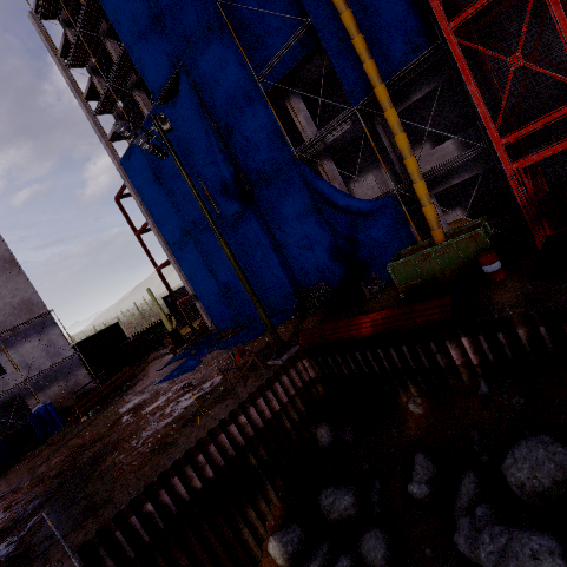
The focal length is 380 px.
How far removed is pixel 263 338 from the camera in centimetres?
2172

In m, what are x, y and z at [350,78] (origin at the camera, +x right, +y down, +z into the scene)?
(2.83, -8.55, 15.80)

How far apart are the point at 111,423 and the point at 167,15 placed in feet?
75.0

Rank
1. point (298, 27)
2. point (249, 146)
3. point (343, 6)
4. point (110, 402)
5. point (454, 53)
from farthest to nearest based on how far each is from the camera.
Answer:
point (110, 402) → point (249, 146) → point (298, 27) → point (343, 6) → point (454, 53)

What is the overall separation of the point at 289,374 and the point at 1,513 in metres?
14.1

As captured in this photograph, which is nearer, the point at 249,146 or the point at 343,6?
the point at 343,6

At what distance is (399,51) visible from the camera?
46.6 feet

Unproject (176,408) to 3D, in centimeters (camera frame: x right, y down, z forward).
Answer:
(-498, 583, 1758)

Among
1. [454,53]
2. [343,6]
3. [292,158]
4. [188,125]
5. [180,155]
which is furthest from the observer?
[180,155]

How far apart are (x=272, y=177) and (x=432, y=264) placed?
10.4 metres

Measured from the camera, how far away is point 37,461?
22.0 metres

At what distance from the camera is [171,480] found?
1178 centimetres

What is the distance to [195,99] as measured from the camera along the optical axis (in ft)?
71.1

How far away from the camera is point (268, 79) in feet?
61.5

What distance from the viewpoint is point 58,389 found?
3062 centimetres

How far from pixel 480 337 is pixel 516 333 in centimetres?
92

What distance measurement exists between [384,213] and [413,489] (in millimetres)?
11268

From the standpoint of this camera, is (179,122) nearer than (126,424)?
No

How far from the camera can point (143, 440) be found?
15.7 meters

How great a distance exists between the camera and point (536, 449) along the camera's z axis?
812cm

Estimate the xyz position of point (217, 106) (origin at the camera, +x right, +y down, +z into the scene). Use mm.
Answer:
(-3659, -9872, 21182)

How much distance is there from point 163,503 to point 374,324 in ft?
28.7

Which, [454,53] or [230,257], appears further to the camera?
[230,257]
